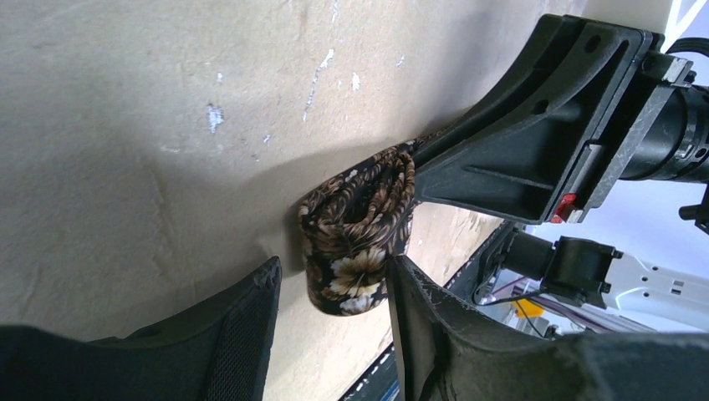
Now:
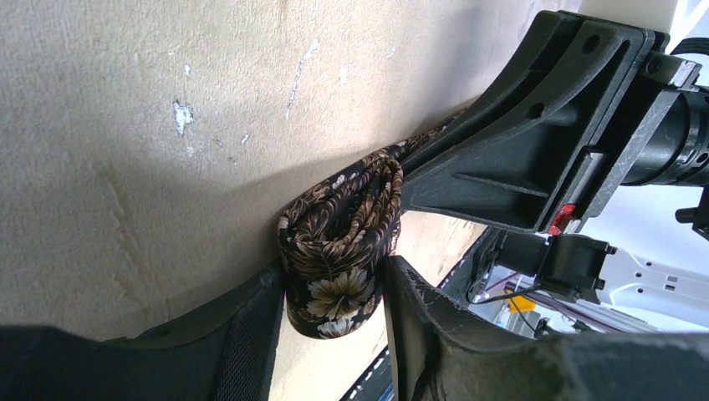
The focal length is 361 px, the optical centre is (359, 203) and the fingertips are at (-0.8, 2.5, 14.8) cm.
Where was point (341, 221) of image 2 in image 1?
[357, 209]
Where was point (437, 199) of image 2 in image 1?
[447, 190]
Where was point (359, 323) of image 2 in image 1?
[379, 301]
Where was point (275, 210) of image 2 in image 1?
[295, 200]
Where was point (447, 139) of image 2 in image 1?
[456, 133]
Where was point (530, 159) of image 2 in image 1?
[536, 154]
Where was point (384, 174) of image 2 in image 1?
[396, 165]
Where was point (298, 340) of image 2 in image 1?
[310, 328]
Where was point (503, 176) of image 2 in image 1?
[510, 169]
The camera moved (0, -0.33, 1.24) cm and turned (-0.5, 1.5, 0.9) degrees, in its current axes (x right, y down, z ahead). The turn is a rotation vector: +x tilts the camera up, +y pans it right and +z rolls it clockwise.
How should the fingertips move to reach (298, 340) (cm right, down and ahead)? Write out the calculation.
In image 1: (310, 328)
Lens distortion: small
Corrected for the turn = (310, 328) rotated by (0.5, -1.5, -0.9) degrees = (302, 326)
Disparity in y = 326 − 340 = -14 px
Pixels from centre = 326 − 203 = 123 px
Depth = (focal length × move down − pixels from centre × move ahead) ÷ disparity = (361 × (-0.33) − 123 × 1.24) ÷ (-14) = (-119.13 − 152.52) ÷ (-14) = -271.65 ÷ (-14) = 19.4 cm
Right of the camera = (x − centre x) × depth ÷ focal length = (298 − 359) × 19.4 ÷ 361 = -3.3 cm
Down from the camera = (y − centre y) × depth ÷ focal length = (340 − 203) × 19.4 ÷ 361 = 7.4 cm
Offset = (right, down, depth) − fingertips = (-3.3, 7.4, 19.4) − (-0.8, 2.5, 14.8) = (-2.5, 4.9, 4.6) cm
Between the fingers? no
